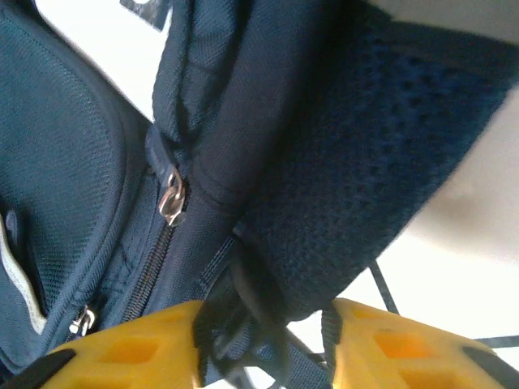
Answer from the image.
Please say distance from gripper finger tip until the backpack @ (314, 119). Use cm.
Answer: 5.7 centimetres
